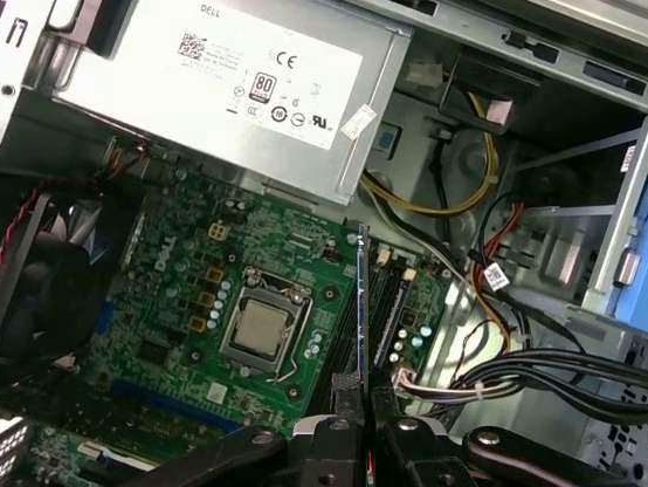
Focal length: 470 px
What depth does the camera see the white printed label at (287, 82) at?
19.4 cm
is the white printed label at (287, 82) over 2 cm wide
Write 1 for yes and 0 for no.
1
So how long's the white printed label at (287, 82)?
7.6 cm
